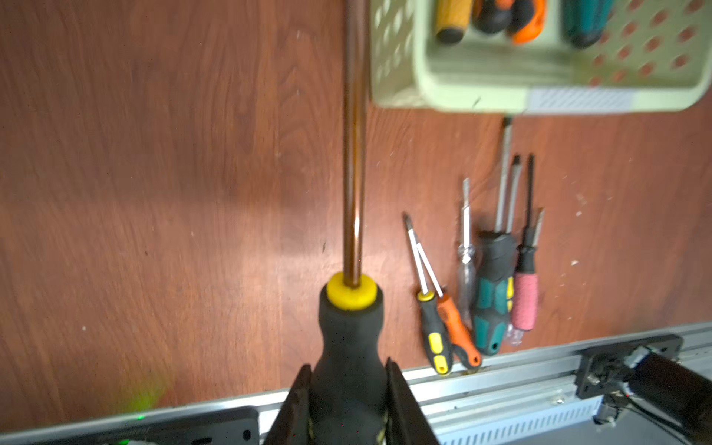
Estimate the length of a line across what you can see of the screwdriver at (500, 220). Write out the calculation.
Physical span ≈ 19.6 cm
Endpoints: (487, 354), (511, 125)
Span in pixels = √((511 - 487)² + (354 - 125)²) = 230 px
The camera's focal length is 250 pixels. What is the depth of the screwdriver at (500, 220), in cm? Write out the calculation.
Distance = focal length × physical span / span in pixels = 250 × 19.6 / 230 = 21.3 cm
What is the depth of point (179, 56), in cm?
14.9
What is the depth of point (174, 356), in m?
0.192
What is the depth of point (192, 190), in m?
0.168
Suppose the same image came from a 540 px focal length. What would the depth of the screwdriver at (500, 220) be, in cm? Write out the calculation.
Distance = focal length × physical span / span in pixels = 540 × 19.6 / 230 = 46.0 cm
